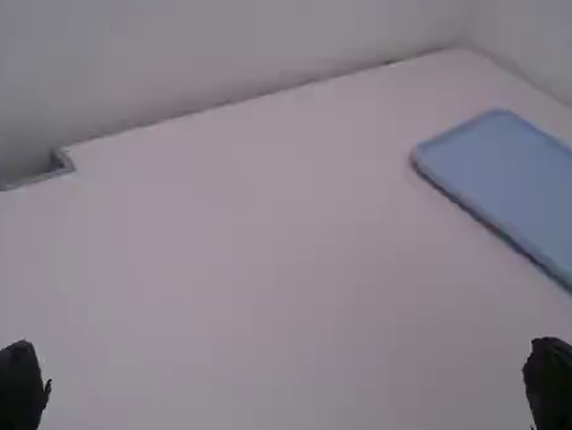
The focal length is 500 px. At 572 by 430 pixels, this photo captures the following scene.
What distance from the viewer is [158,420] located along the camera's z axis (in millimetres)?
294

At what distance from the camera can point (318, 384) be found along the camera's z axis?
0.341 m

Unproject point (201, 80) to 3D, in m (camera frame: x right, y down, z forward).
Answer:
(-0.090, -0.144, 0.526)

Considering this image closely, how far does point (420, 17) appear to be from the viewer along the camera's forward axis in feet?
2.469

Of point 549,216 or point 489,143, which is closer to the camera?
point 549,216

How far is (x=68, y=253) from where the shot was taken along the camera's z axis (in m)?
0.357

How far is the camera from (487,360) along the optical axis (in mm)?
397

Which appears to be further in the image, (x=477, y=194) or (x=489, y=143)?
(x=489, y=143)

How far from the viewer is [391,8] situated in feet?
2.239

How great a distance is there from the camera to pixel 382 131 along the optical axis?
60.5 cm

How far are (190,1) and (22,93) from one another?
0.555 feet

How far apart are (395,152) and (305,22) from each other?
0.186 m

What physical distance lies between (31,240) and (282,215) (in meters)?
0.202

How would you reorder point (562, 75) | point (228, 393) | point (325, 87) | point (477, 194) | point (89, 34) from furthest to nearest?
point (562, 75) > point (325, 87) > point (477, 194) > point (89, 34) > point (228, 393)

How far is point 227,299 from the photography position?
14.49 inches

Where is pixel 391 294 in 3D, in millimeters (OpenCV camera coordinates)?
(87, 65, 418)

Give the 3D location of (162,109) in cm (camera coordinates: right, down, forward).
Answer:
(-12.8, -10.9, 51.4)

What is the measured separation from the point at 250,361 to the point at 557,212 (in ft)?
1.396

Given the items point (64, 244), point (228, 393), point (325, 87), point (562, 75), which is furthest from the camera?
point (562, 75)

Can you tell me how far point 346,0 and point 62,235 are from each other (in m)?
0.439

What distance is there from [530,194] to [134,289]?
0.468 metres

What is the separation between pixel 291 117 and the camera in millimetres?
569

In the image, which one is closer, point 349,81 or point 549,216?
point 549,216
